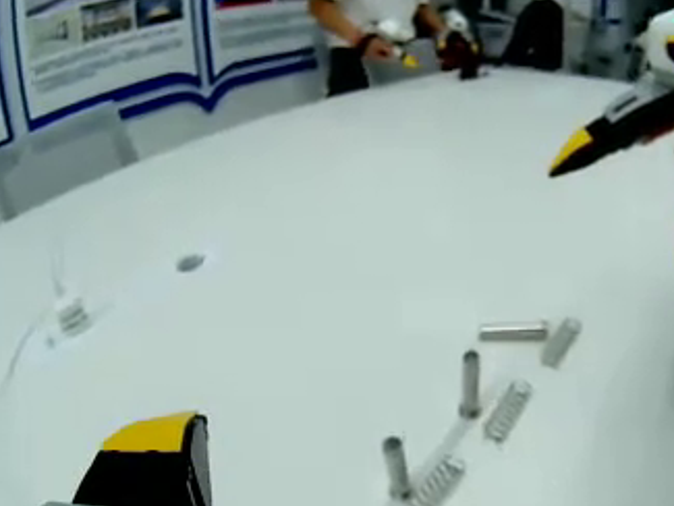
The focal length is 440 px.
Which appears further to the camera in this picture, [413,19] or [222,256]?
[413,19]

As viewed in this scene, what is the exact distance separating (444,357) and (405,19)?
1426 millimetres

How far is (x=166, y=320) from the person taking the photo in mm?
444

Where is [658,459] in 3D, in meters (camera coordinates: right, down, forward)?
(0.203, 0.149, 0.213)

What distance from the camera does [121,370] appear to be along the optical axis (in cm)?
38.2

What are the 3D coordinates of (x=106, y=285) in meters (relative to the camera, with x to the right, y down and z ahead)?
(-0.303, 0.047, 0.516)

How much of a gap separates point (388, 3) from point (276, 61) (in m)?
1.199

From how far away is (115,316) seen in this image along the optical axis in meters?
0.458

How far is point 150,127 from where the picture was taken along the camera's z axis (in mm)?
2049

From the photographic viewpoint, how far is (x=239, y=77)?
2284 millimetres

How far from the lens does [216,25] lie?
2.067 meters

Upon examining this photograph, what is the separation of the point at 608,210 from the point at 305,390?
45.2 cm

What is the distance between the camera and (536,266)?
1.415 ft

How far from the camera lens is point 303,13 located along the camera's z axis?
2374mm

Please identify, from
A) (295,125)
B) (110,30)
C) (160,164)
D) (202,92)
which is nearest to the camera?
(160,164)

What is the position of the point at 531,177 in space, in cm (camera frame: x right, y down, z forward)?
(30.2, -11.7, 62.8)

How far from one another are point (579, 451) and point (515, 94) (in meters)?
1.168

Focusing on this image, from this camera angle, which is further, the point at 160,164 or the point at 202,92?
the point at 202,92

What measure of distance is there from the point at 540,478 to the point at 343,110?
106.0 centimetres

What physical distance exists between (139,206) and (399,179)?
46.1 centimetres

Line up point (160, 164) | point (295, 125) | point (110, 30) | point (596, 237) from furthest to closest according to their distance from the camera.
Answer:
point (110, 30)
point (295, 125)
point (160, 164)
point (596, 237)

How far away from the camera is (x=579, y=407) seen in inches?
10.72

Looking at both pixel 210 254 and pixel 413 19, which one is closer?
pixel 210 254
